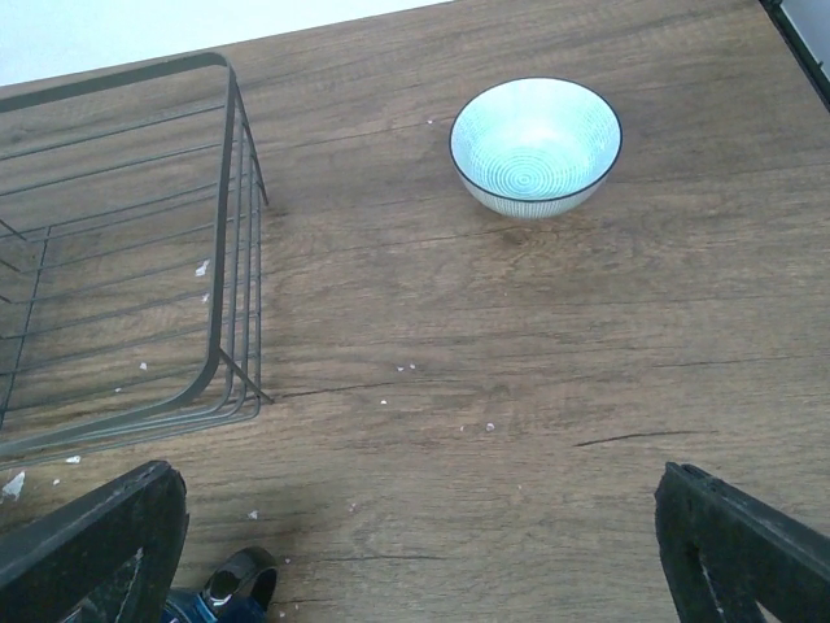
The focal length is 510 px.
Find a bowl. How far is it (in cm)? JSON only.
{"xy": [534, 142], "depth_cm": 38.0}
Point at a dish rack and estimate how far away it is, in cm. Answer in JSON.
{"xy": [134, 197], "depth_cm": 45.1}
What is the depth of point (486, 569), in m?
0.278
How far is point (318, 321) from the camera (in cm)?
36.5
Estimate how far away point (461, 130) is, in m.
0.356
